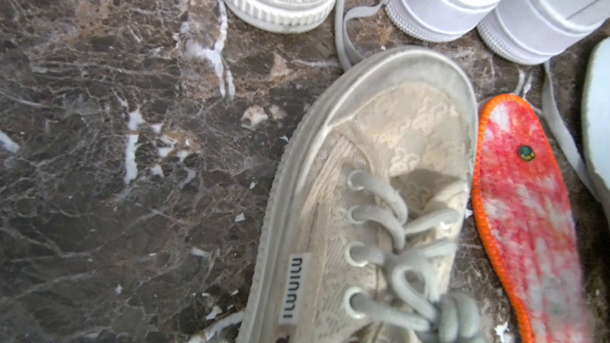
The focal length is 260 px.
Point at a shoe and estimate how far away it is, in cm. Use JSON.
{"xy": [284, 8], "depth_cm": 14.6}
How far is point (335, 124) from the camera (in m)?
0.121
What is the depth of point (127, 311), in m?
0.133
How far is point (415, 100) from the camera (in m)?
0.128
